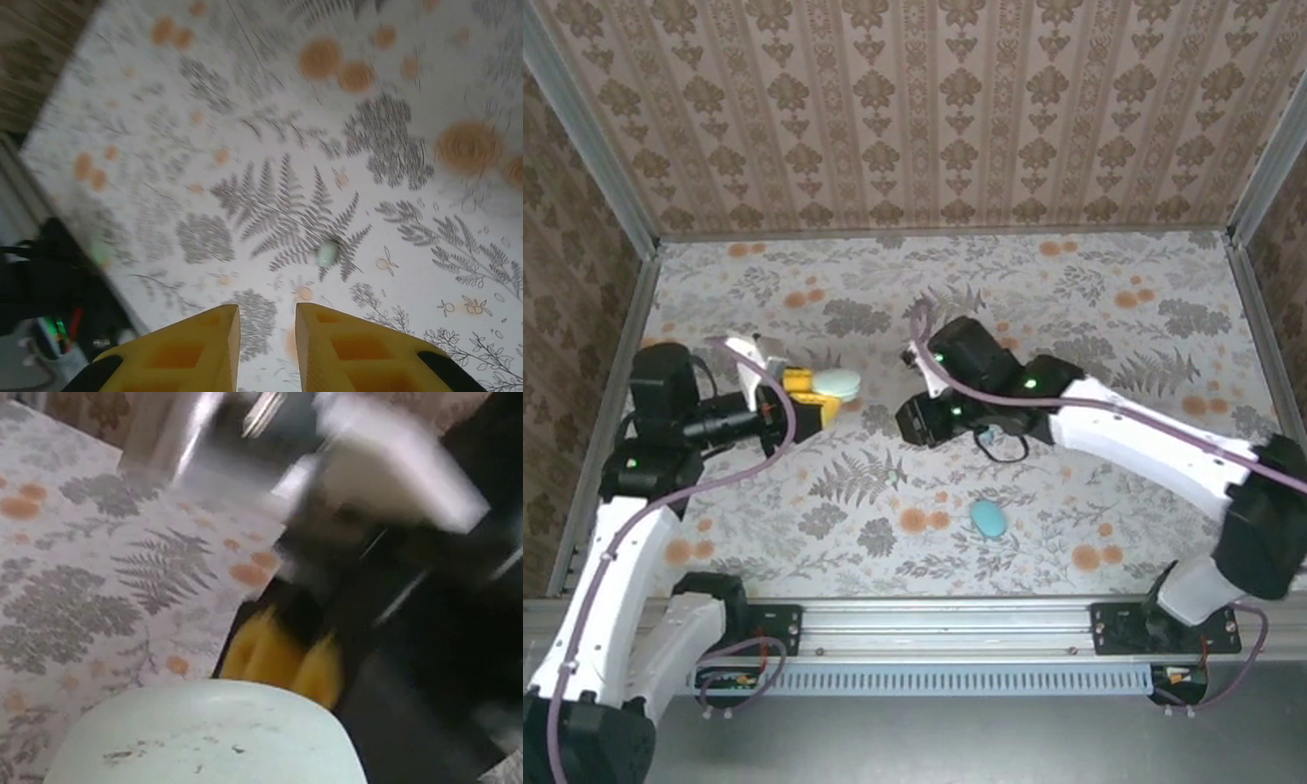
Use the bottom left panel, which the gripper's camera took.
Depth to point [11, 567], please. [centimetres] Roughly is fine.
Approx. 60 cm.
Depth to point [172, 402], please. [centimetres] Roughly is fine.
Approx. 16 cm.
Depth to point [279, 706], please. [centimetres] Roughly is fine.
Approx. 9 cm.
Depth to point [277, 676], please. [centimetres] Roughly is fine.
Approx. 20 cm.
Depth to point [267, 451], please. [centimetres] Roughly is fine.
Approx. 16 cm.
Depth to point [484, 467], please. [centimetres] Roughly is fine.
Approx. 19 cm.
